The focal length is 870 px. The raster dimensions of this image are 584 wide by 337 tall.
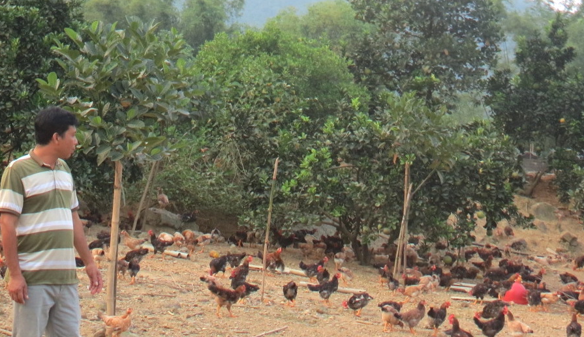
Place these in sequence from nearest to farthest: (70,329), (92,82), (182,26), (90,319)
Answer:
(70,329) → (92,82) → (90,319) → (182,26)

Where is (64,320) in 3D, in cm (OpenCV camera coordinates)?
(-140, 93, 524)

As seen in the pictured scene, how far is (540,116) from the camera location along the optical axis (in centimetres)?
2828

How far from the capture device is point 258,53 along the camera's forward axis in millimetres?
22818

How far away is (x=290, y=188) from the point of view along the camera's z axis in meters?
17.4

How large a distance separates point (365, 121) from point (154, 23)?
381 inches

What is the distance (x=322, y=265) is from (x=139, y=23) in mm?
8740

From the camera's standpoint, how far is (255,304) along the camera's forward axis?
1215 cm

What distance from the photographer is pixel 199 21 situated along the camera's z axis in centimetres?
4035

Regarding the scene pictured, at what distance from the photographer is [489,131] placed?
1897 cm

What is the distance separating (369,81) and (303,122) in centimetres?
753

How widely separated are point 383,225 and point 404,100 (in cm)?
287

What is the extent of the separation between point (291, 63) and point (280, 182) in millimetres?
5393

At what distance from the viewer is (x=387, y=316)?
1104cm

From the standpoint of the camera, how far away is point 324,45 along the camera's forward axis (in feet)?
81.1

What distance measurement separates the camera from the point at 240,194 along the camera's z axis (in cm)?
1854

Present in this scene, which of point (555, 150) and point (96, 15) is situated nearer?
point (555, 150)

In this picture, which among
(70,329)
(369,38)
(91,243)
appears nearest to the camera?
(70,329)

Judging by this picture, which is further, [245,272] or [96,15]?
[96,15]

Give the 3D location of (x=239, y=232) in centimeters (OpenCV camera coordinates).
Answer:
(-117, 143, 1946)

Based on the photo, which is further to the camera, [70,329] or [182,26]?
[182,26]

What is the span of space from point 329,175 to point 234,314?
6.89 metres

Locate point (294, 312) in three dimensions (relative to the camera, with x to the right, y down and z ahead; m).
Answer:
(0.03, 1.97, 11.90)
